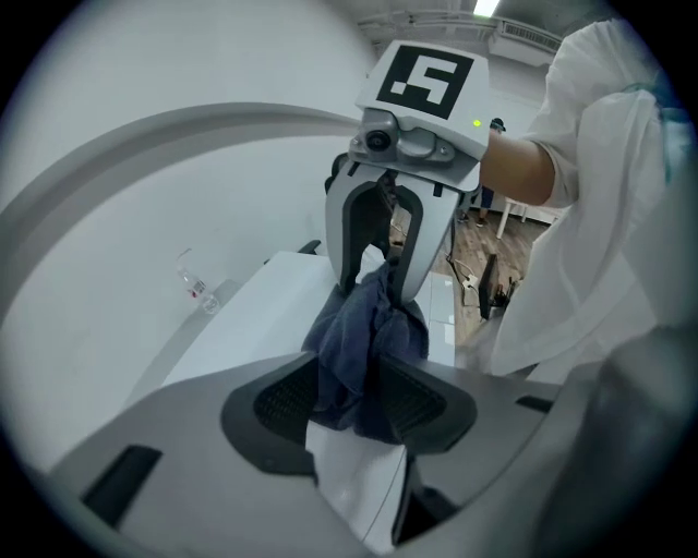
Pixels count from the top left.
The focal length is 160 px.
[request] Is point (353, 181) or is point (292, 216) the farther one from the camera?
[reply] Point (292, 216)
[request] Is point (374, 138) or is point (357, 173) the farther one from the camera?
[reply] Point (357, 173)
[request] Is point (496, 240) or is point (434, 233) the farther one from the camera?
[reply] Point (496, 240)
